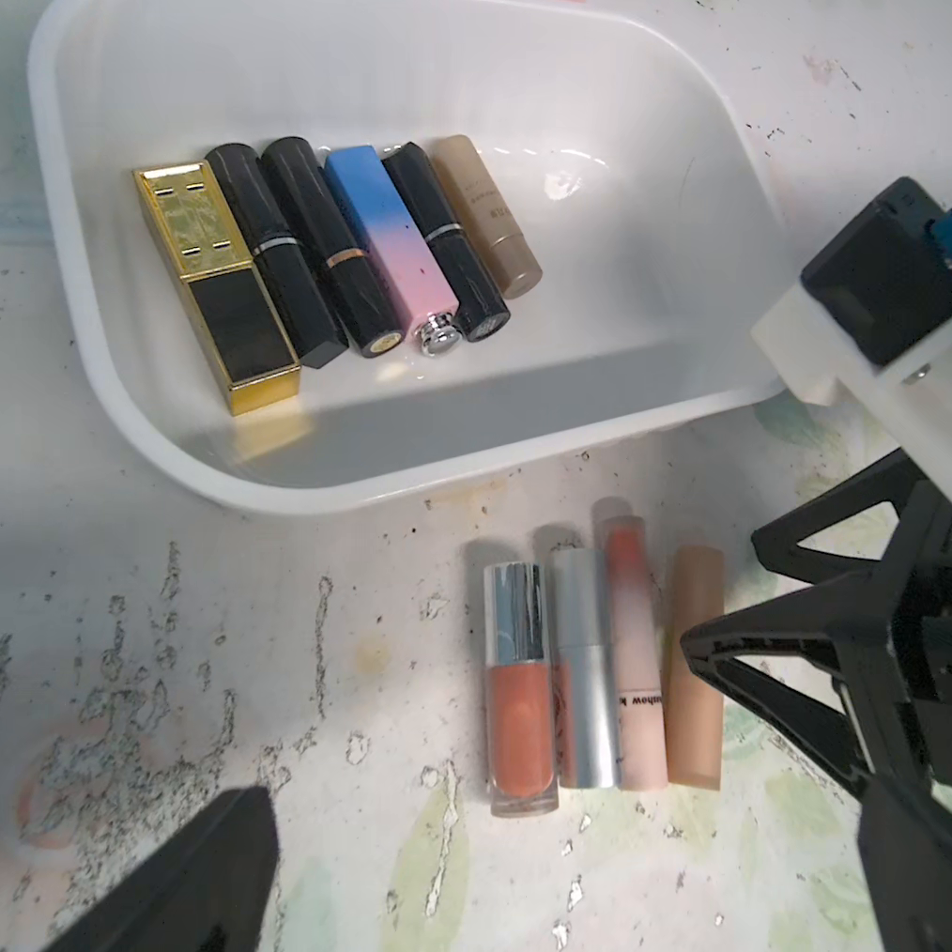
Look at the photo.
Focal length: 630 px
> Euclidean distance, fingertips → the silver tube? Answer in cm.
12.7 centimetres
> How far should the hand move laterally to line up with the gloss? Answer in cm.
1.5 centimetres to the left
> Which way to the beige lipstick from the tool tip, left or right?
Right
